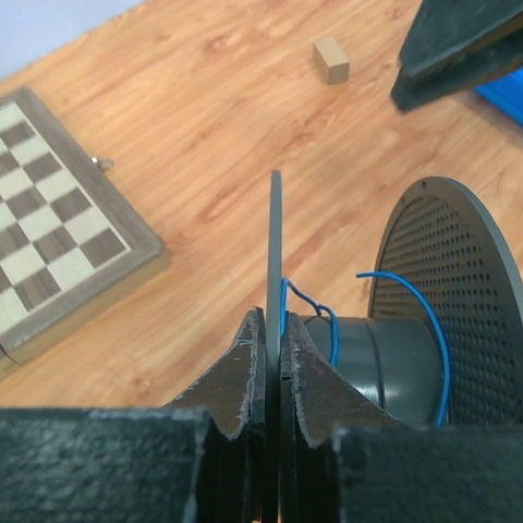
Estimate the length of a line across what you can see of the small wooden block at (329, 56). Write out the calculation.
Real size ≈ 5.6 cm
Edge pixels: (320, 38), (342, 82)
Size in the image = √((342 − 320)² + (82 − 38)²) = 49 px
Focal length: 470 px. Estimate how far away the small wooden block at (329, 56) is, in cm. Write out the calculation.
Distance = focal length × real size ÷ size in the image = 470 × 5.6 ÷ 49 = 53.7 cm
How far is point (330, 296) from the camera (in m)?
0.386
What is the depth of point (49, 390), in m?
0.356
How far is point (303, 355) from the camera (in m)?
0.105
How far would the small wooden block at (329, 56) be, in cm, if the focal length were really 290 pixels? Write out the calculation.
Distance = focal length × real size ÷ size in the image = 290 × 5.6 ÷ 49 = 33.1 cm
